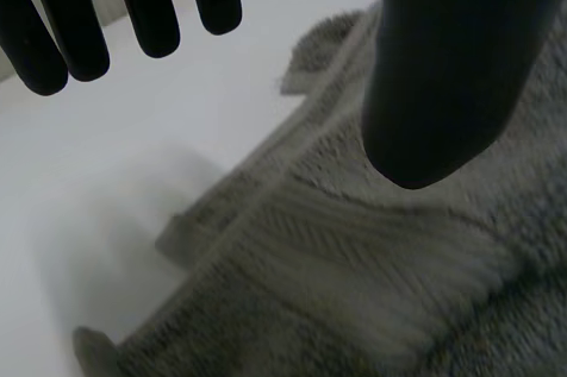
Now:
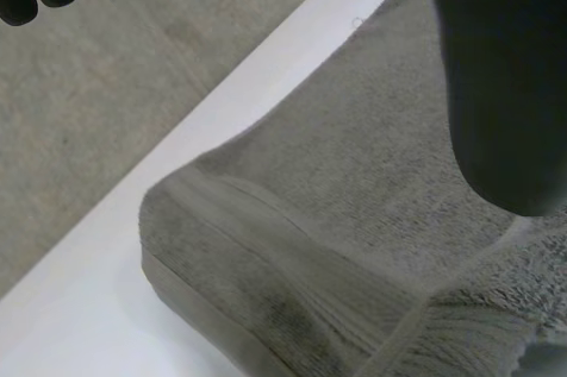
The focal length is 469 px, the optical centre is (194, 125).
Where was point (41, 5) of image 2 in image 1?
out of view
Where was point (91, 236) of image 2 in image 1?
out of view
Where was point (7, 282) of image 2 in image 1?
out of view
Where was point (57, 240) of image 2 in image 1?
out of view
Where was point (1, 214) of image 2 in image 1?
out of view
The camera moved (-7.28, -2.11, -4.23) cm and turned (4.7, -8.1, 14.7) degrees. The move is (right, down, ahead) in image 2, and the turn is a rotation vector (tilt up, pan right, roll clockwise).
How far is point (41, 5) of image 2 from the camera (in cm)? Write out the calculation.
Match in image 1: out of view, so can't triangulate
Depth by eye ~ 64.6 cm
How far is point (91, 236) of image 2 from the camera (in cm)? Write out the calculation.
Match in image 1: out of view, so can't triangulate
Depth by eye ~ 60.7 cm
